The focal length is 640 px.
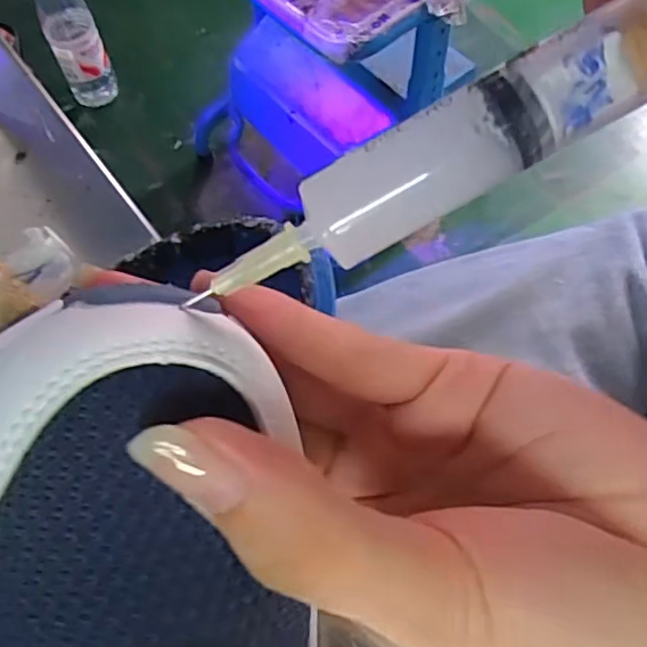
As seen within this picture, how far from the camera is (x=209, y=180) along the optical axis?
1215 mm

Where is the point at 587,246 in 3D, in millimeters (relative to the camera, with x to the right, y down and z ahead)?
(144, -42, 353)

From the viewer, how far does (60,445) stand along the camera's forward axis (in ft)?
0.333

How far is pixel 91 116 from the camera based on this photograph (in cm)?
128.5

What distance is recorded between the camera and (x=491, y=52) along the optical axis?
4.305ft

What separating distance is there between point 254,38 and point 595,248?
0.894 m

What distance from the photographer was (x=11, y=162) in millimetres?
293

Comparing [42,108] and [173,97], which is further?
[173,97]

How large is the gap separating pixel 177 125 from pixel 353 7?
655 millimetres

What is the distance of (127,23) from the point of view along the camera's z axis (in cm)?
134.8

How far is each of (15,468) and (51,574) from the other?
0.017 m

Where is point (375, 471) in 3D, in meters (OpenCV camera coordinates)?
(0.012, 0.036, 0.157)

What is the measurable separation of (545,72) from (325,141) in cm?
92.6

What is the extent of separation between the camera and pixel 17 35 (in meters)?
1.377

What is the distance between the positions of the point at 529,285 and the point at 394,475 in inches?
8.21

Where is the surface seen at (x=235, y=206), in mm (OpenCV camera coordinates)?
(-169, -223, 1216)

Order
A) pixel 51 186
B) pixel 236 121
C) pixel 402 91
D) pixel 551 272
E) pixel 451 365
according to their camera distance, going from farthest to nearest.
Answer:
pixel 236 121
pixel 402 91
pixel 551 272
pixel 51 186
pixel 451 365

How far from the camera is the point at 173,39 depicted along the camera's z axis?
137.0 centimetres

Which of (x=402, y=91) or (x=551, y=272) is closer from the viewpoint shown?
(x=551, y=272)

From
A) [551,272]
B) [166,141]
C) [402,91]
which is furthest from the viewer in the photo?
[166,141]

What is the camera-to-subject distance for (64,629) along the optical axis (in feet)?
0.323

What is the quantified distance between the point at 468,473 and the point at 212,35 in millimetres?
1432
